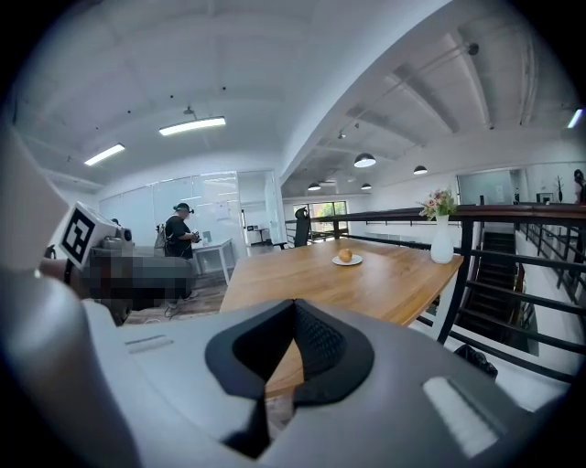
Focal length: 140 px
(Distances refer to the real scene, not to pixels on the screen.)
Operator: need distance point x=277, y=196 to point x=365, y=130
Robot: 3.46 meters
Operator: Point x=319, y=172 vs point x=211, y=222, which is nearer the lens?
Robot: point x=211, y=222
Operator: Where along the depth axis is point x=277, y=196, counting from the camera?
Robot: 3.53 meters
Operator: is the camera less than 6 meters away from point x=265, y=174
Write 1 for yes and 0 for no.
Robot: 1
